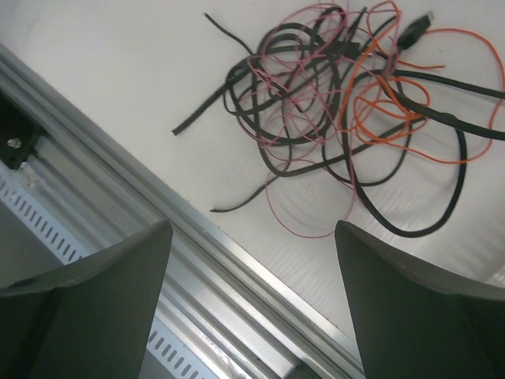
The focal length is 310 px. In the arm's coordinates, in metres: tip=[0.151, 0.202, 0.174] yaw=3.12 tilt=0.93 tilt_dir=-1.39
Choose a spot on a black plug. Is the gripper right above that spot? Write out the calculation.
Black plug: pixel (420, 25)
Spot straight below the gripper: (295, 214)
Gap right in the image ≈ 0.111 m
Gap up in the image ≈ 0.162 m
Image right, in the arm's axes = (cos(yaw), sin(yaw)) = (cos(3.12), sin(3.12)) = (-1.000, 0.022)
Image up, in the arm's axes = (-sin(yaw), cos(yaw)) = (-0.022, -1.000)
Move = gap right × image right + gap up × image up = 0.111 × (-1.000, 0.022) + 0.162 × (-0.022, -1.000) = (-0.115, -0.160) m
Target = tip + move = (0.151, 0.202) + (-0.115, -0.160) = (0.036, 0.042) m
Length of the move = √((-0.115)² + (-0.160)²) = 0.197 m
Lined up (within 0.02 m)? 0.197 ≥ 0.02, so no
